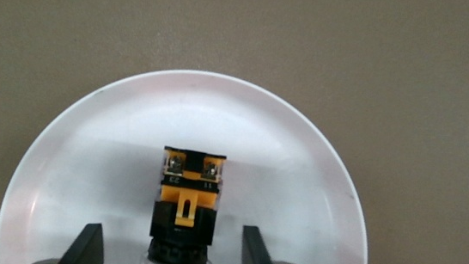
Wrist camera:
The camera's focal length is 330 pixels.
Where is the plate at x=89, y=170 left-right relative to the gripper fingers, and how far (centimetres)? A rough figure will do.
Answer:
5 centimetres left.
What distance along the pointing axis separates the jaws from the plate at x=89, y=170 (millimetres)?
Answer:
Around 17 millimetres.
